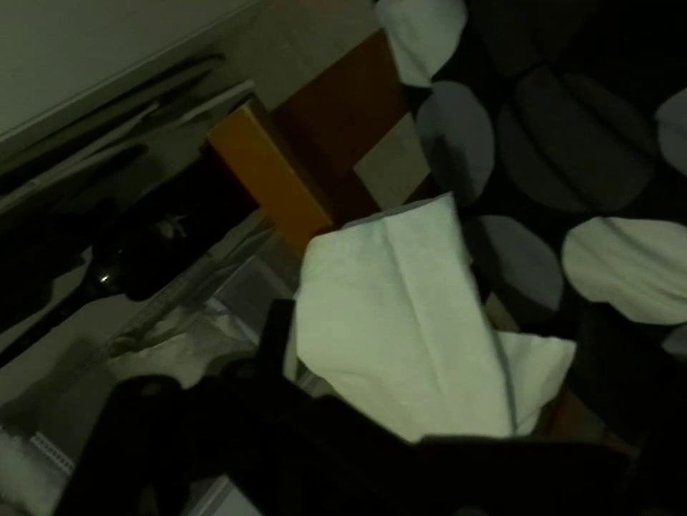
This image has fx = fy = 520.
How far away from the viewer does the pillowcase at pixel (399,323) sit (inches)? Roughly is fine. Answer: 15 in
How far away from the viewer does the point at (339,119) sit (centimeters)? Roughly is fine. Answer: 43 cm
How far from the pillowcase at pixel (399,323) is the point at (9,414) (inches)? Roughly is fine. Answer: 63 in
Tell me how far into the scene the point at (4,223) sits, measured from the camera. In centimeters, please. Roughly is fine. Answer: 131 cm
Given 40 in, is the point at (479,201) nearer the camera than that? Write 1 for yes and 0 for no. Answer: 1
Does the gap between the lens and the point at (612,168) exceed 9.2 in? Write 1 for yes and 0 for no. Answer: 1
